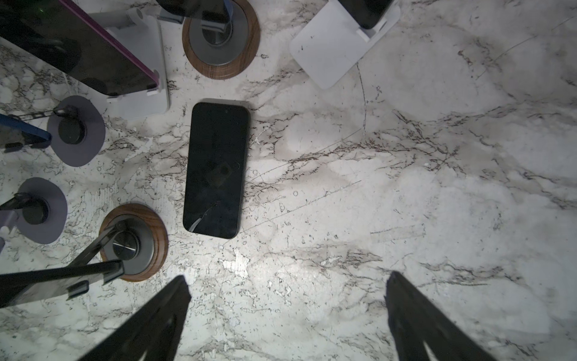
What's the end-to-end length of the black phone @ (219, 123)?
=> About 14.5 centimeters.
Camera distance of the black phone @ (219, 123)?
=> About 23.5 centimeters.
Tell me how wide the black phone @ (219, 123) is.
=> About 7.1 centimeters.
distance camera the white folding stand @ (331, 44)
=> About 21.8 centimeters.
